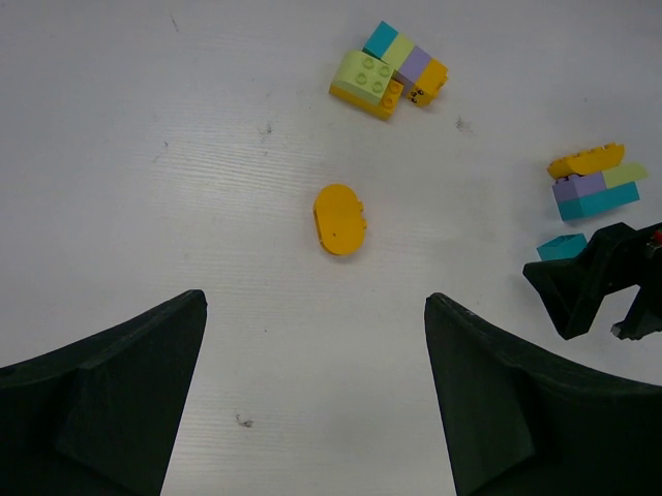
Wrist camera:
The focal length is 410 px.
(1) hey which is nearer the gripper tips, the lime-green rectangular brick located at (626, 173) or the lime green brick located at (364, 76)?
Solution: lime green brick
(2) Please report the left/right offset of the cyan lego located at (601, 202) from the gripper. Measure in mm. Number only. Count right as positive.
Solution: 268
(3) If I'm looking through this camera, how far away is the cyan lego located at (601, 202)? Measure in mm. Number only.
Solution: 384
